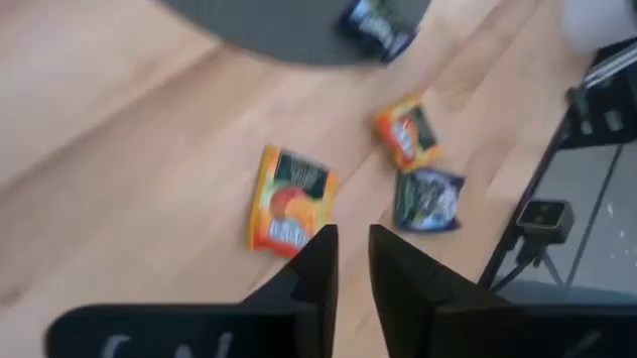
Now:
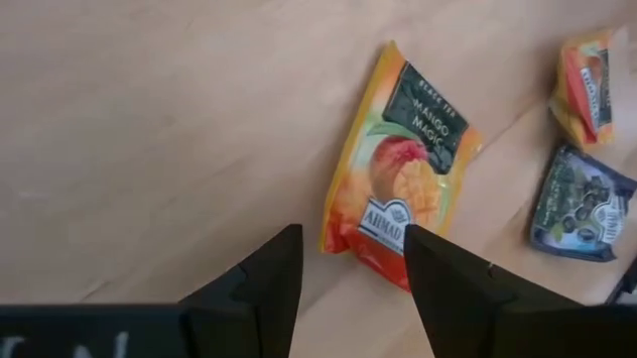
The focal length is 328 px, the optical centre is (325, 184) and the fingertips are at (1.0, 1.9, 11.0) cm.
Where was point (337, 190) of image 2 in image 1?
[255, 220]
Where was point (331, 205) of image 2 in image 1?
[253, 228]
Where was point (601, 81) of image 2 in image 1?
[412, 127]
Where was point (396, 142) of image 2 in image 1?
[283, 191]
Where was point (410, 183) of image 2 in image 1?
[295, 210]
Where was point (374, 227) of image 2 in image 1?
[278, 235]
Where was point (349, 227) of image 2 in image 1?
[263, 236]
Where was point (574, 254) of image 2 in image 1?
[433, 230]
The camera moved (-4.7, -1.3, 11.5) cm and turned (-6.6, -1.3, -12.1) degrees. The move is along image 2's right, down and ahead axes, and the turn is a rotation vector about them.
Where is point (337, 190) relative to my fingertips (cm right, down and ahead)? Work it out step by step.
In image 1: (255, 220)
Lens distortion: small
With the camera's turn undone = (255, 220) rotated by (6.6, 1.3, 12.1) degrees = (261, 168)
Shift in x = 261 − 337 = -76 px
Pixels from centre = 261 − 325 = -64 px
Depth = (focal length × move right − pixels from centre × move ahead) / shift = (328 × (-4.7) − (-64) × 11.5) / (-76) = (-1541.6 − (-736)) / (-76) = -805.6 / (-76) = 10.6 cm
Right of the camera = (x − centre x) × depth / focal length = (337 − 325) × 10.6 / 328 = 0.4 cm
Down from the camera = (y − centre y) × depth / focal length = (190 − 184) × 10.6 / 328 = 0.2 cm
Offset = (right, down, depth) − fingertips = (0.4, 0.2, 10.6) − (1.0, 1.9, 11.0) = (-0.6, -1.7, -0.4) cm
Between the fingers? maybe
